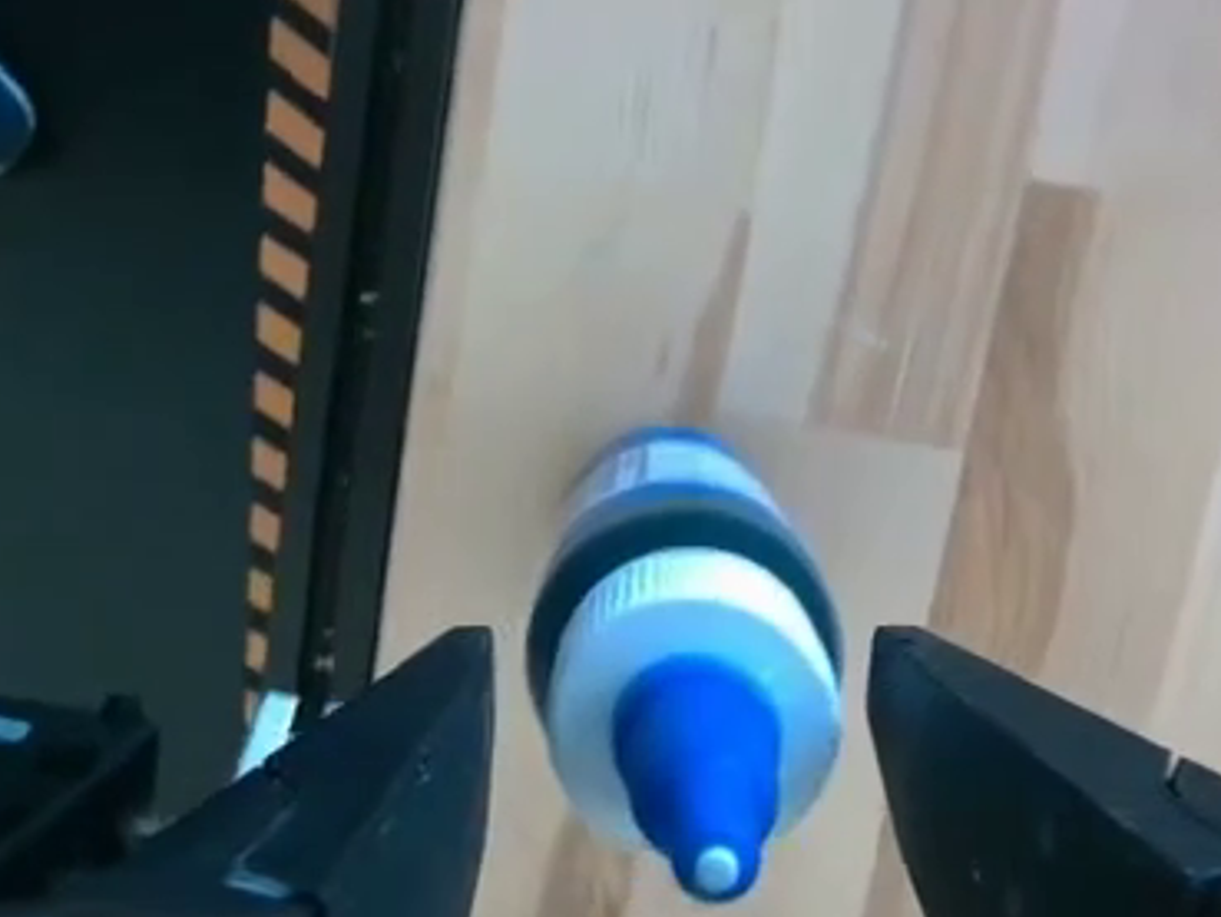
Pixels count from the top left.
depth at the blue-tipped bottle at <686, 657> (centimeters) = 9.6
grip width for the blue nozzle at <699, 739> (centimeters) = 1.2
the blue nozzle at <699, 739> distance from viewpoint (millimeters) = 87
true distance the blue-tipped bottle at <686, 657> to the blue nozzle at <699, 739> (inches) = 0.4
